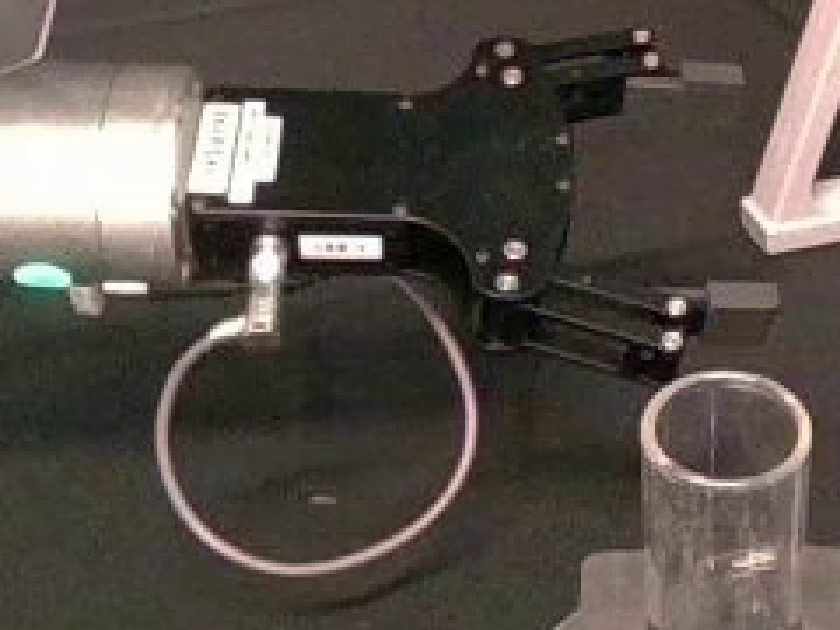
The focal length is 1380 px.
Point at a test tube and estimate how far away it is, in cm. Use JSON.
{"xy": [722, 435], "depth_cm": 14.5}
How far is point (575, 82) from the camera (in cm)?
38.9
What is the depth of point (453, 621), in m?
0.37
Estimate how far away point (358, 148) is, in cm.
35.7
